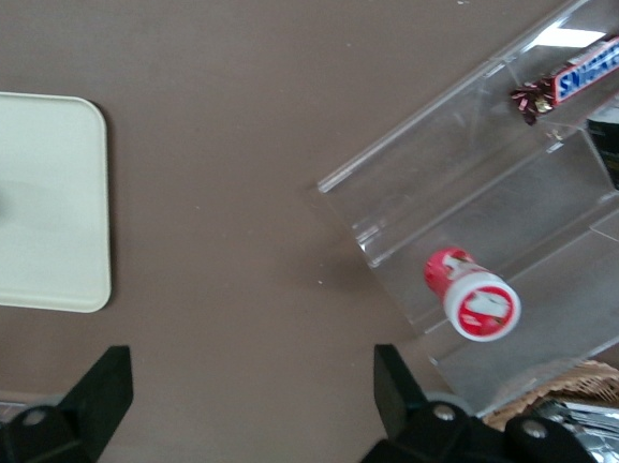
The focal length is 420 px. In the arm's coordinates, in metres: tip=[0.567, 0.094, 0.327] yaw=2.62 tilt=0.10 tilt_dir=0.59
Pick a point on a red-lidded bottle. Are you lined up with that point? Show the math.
Red-lidded bottle: at (472, 294)
Going straight down, the gripper lands at: (286, 188)
Error right in the image ≈ 0.149 m
Error up in the image ≈ -0.055 m
Image right, in the arm's axes = (cos(yaw), sin(yaw)) = (cos(2.62), sin(2.62)) = (-0.867, 0.498)
Image up, in the arm's axes = (-sin(yaw), cos(yaw)) = (-0.498, -0.867)
Move = error right × image right + error up × image up = 0.149 × (-0.867, 0.498) + (-0.055) × (-0.498, -0.867) = (-0.102, 0.122) m
Target = tip + move = (0.567, 0.094) + (-0.102, 0.122) = (0.465, 0.216) m
Distance to move = √((-0.102)² + 0.122²) = 0.159 m
Lined up (within 0.02 m)? 0.159 ≥ 0.02, so no
